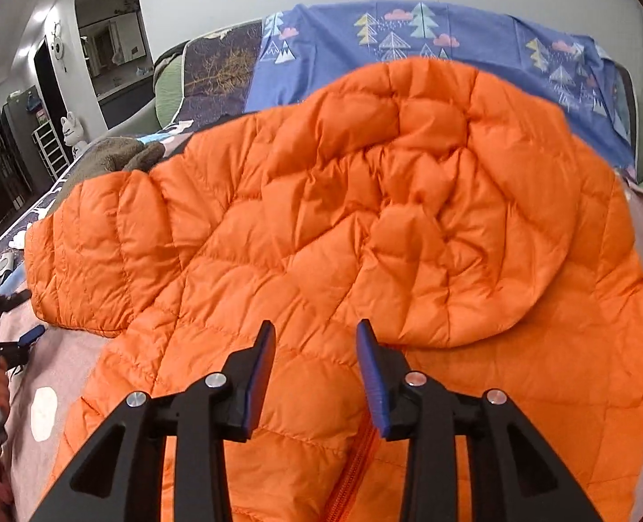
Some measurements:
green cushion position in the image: (x=167, y=88)
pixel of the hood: (x=456, y=181)
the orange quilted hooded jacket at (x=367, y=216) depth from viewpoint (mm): 185
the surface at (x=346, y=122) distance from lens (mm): 172
